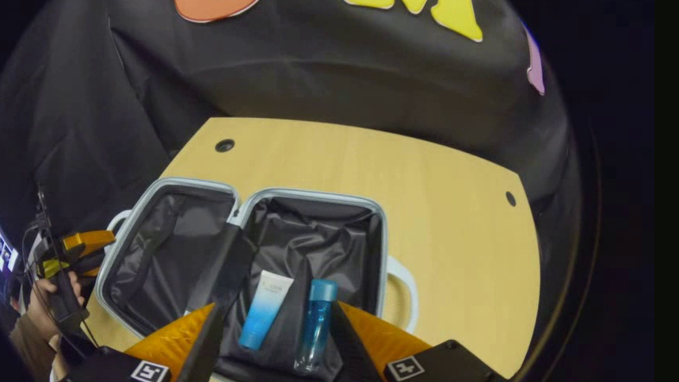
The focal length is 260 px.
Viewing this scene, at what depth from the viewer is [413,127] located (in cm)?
68.2

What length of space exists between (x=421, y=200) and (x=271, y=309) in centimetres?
38.2

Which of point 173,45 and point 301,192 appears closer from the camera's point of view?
point 301,192

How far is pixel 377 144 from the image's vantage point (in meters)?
0.644

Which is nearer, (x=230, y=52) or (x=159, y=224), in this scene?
(x=159, y=224)

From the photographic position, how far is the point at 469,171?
60.3cm

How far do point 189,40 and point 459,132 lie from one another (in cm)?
87.7

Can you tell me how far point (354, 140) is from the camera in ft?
2.130

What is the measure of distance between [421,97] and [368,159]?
0.806 ft

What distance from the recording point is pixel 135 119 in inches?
28.24

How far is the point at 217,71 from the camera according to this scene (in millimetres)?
641

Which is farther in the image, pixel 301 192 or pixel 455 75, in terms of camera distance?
pixel 455 75

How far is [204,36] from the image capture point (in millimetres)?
536

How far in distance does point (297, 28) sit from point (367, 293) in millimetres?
660

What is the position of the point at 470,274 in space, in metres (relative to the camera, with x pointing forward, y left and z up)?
(0.406, -0.261, -0.169)

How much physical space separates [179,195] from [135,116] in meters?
0.676

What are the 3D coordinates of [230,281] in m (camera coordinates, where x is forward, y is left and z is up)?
(0.298, 0.143, -0.142)

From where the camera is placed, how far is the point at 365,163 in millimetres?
584

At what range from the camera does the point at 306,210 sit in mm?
401

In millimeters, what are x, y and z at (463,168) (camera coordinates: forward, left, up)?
(610, -339, 70)

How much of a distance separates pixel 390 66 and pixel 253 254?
1.843ft
